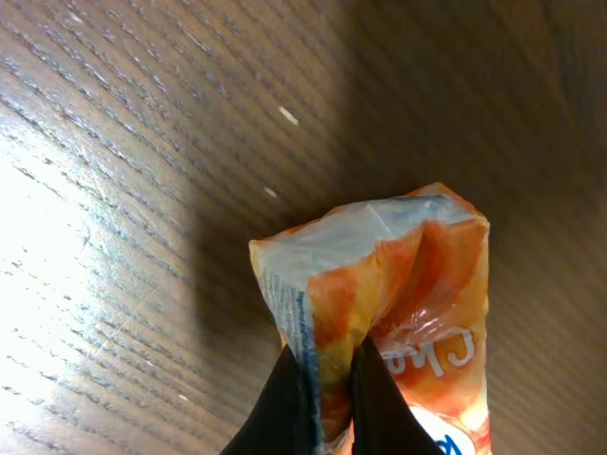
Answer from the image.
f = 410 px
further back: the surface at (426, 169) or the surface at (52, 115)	The surface at (426, 169)
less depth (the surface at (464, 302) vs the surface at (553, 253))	The surface at (464, 302)
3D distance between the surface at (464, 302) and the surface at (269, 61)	2.8 in
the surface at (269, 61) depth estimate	3.5 in
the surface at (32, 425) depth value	4.0 in
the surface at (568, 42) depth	4.0 in
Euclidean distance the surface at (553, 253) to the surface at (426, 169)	2.1 in
